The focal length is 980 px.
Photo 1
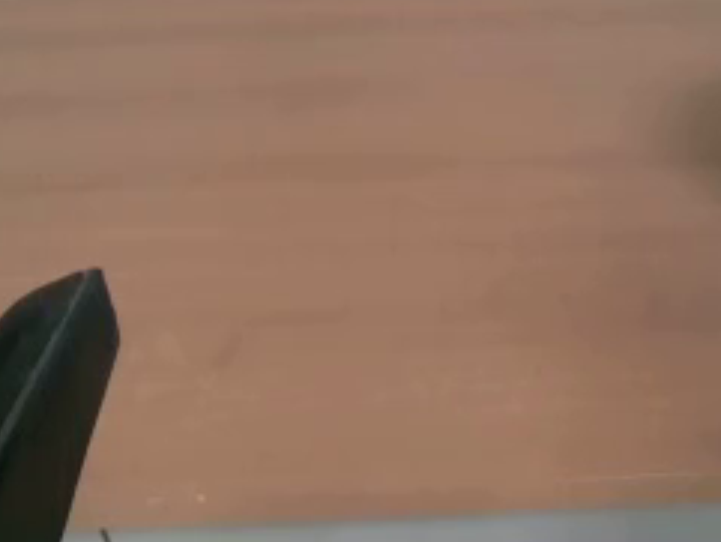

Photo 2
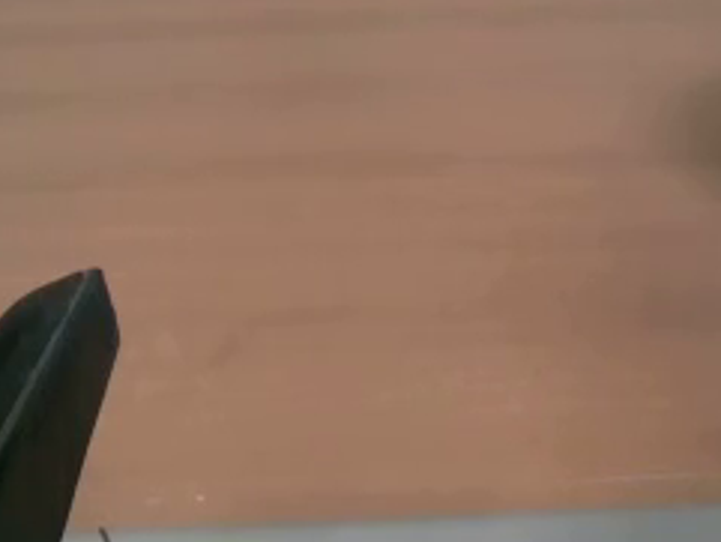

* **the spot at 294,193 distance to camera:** 0.583 meters.
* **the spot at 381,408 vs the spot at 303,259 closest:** The spot at 381,408.
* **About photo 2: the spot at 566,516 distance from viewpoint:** 0.401 meters.
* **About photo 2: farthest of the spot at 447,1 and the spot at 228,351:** The spot at 447,1.
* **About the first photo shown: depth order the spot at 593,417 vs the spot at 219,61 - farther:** The spot at 219,61.
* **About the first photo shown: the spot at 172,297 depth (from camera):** 0.513 meters.
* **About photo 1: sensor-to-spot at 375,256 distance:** 0.534 meters.
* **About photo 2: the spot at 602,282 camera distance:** 0.501 meters.
